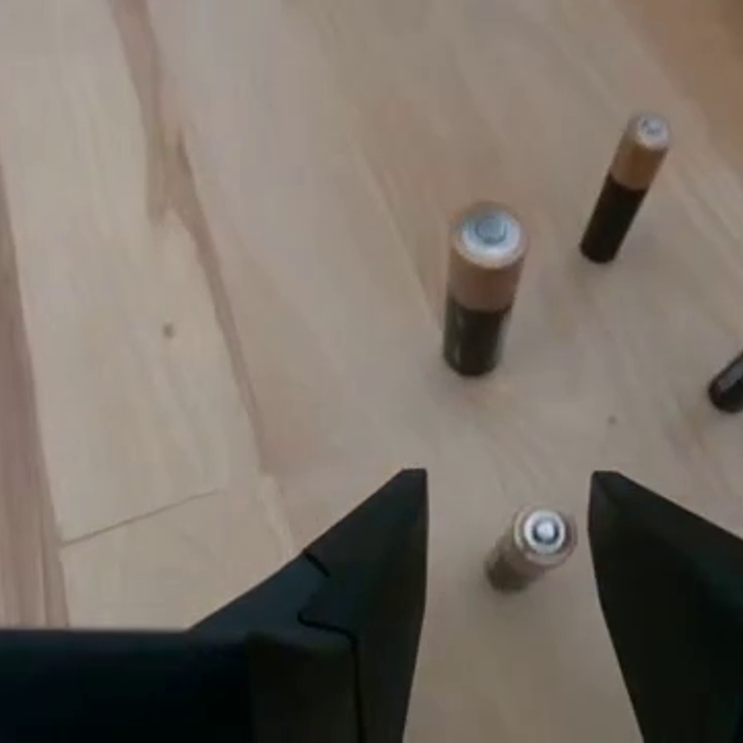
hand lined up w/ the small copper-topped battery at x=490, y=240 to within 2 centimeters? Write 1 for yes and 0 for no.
0
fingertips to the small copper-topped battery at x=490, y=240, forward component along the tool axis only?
20 millimeters
